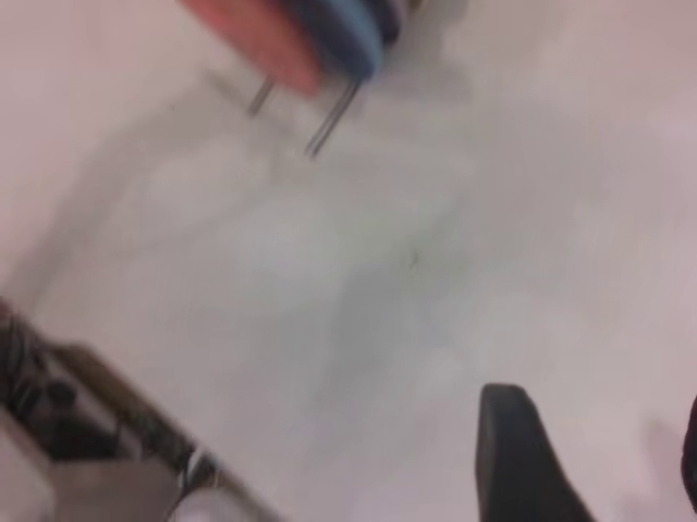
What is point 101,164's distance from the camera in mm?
701

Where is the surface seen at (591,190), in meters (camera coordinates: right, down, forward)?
(0.182, -0.055, 0.487)

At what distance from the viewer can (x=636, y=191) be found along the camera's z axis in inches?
18.63

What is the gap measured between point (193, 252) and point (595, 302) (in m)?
0.36

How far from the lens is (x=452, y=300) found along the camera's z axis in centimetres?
51.1

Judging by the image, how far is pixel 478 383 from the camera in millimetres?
488

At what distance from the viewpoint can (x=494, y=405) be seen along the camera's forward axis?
0.11 m

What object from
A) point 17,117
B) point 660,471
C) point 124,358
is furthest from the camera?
point 17,117

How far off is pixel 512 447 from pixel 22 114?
2.646ft

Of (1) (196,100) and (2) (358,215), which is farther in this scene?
(1) (196,100)

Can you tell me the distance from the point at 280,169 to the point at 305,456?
0.836 ft

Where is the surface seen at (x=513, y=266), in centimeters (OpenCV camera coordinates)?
(12.8, 0.0, 49.7)

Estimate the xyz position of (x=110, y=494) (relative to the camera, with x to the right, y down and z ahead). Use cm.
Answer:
(-38.9, 38.3, 112.2)

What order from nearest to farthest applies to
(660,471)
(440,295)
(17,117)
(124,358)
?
(660,471), (440,295), (124,358), (17,117)

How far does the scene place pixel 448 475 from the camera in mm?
483

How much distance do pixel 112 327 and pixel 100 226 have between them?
110 mm

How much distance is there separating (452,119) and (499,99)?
0.130ft

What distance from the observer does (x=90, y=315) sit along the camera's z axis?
65.5 centimetres

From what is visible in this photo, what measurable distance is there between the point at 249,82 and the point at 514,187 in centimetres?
28.5

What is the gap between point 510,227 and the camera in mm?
505

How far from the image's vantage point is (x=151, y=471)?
1.24m

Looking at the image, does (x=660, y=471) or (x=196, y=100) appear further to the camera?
(x=196, y=100)

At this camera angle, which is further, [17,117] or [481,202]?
[17,117]
